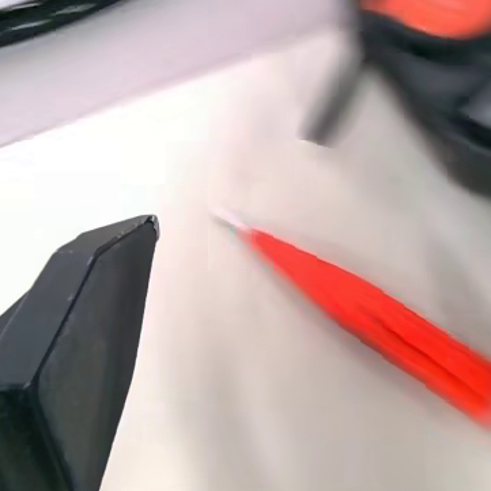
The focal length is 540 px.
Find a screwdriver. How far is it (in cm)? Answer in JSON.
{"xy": [468, 381], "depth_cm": 16.1}
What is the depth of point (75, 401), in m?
0.066
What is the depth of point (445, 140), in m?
0.195
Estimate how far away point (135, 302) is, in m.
0.090
